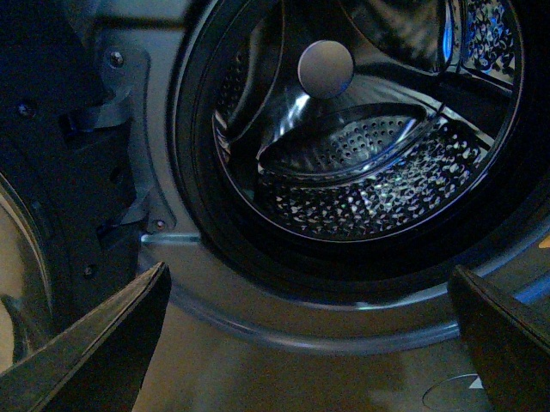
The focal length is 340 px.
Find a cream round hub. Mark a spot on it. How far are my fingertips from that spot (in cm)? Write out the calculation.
Where the fingertips would meet: at (304, 283), depth ≈ 10.2 cm
Cream round hub: at (326, 69), depth ≈ 66.0 cm
Forward = object depth - fingertip depth = 66.0 - 10.2 = 55.8 cm
Right of the fingertips ≈ 9.0 cm
Down from the fingertips ≈ -29.6 cm
Straight-line distance = √(forward² + right² + down²) = √(55.8² + 9.0² + (-29.6)²) = 63.8 cm
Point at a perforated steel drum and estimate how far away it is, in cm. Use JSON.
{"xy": [369, 163], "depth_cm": 74.6}
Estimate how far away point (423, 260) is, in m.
0.401
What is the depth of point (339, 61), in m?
0.653
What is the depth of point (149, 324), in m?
0.083
